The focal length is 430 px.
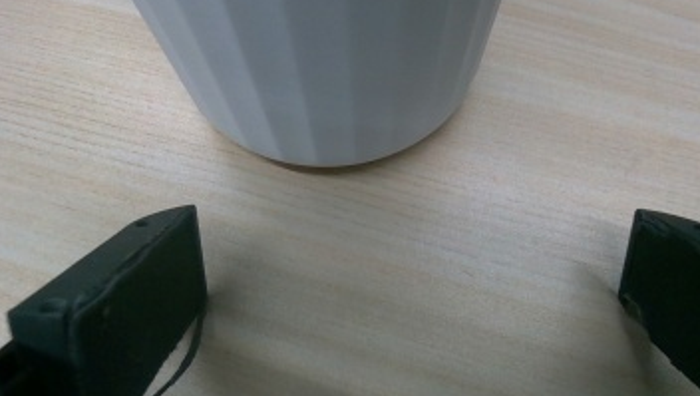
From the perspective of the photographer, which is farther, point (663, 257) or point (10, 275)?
point (10, 275)

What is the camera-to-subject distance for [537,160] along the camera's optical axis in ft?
0.372

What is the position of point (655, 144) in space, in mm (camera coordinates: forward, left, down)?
(114, -84, -15)

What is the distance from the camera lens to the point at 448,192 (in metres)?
0.110

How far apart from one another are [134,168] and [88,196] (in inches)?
0.51

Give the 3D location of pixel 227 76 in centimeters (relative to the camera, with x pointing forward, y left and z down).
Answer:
(8.3, 2.3, -2.3)

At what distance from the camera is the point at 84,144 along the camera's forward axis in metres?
0.122

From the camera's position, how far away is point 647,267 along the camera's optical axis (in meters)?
0.076

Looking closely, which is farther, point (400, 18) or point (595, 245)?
point (595, 245)

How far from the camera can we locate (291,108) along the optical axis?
87 mm

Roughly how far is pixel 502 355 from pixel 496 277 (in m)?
0.017

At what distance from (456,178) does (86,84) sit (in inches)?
4.39

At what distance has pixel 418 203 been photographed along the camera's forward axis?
10.9 cm

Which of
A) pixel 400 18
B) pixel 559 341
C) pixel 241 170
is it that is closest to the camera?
pixel 400 18

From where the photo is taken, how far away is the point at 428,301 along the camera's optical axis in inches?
3.88

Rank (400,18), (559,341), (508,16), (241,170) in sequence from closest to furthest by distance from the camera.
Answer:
(400,18), (559,341), (241,170), (508,16)

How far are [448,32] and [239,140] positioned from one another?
0.187 ft

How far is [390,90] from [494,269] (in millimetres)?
49

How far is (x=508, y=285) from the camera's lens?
0.099 meters

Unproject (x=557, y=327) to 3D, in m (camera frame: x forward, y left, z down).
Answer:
(0.094, -0.047, 0.029)

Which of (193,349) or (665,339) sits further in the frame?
(193,349)

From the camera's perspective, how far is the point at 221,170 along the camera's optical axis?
0.382 ft

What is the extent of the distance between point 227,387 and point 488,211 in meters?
0.072
